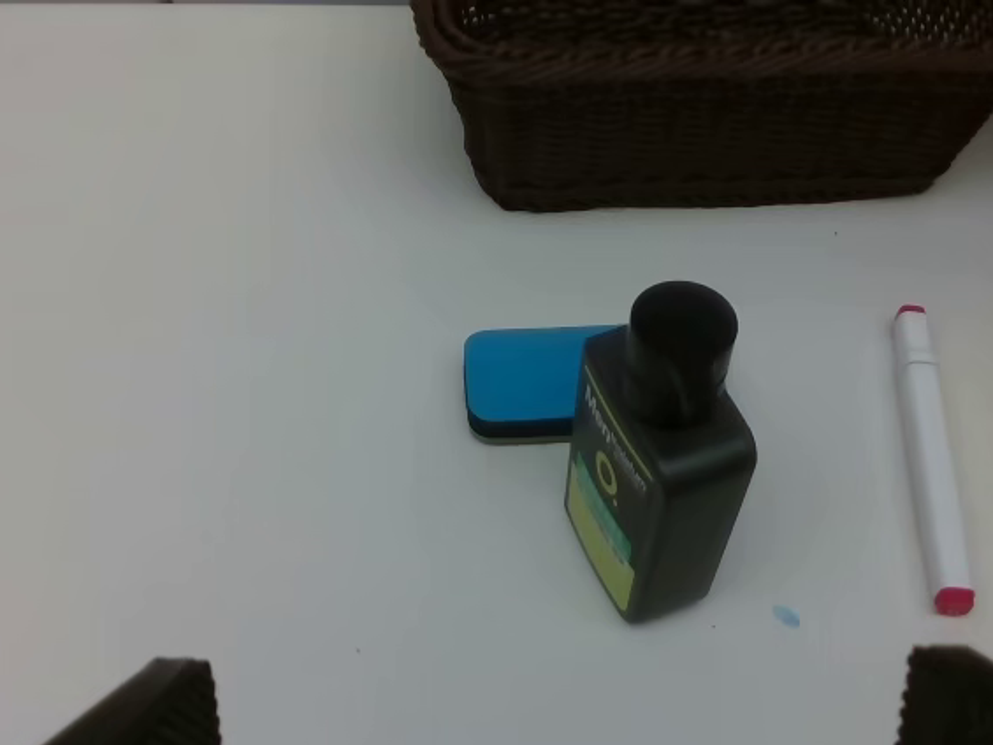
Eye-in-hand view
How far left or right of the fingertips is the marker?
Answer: 167 millimetres to the right
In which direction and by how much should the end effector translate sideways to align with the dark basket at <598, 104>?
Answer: 29 millimetres to the right
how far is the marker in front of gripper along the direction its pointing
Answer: Approx. 330 millimetres
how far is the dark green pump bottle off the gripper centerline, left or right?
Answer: 40 millimetres to the right
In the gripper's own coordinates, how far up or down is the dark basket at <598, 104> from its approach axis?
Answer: 24 millimetres up
